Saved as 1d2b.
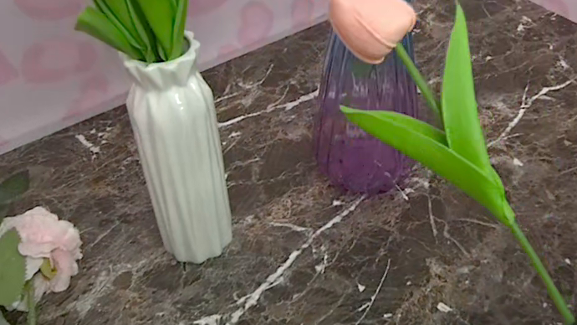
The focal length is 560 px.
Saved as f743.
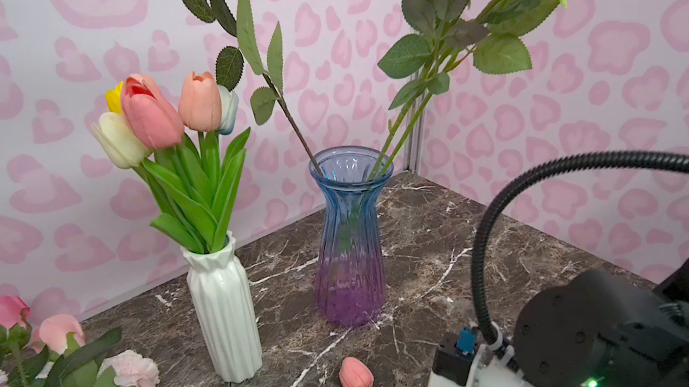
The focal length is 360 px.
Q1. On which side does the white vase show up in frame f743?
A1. Left.

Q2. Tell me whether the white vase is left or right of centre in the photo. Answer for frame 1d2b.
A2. Left.

